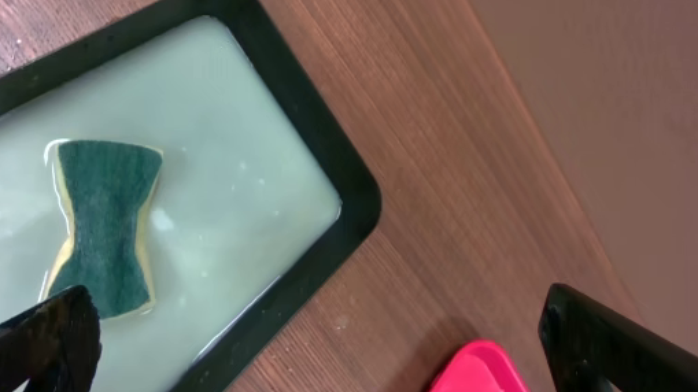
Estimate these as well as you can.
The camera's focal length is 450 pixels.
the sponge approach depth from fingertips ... 12 cm
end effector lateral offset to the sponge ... left by 11 cm
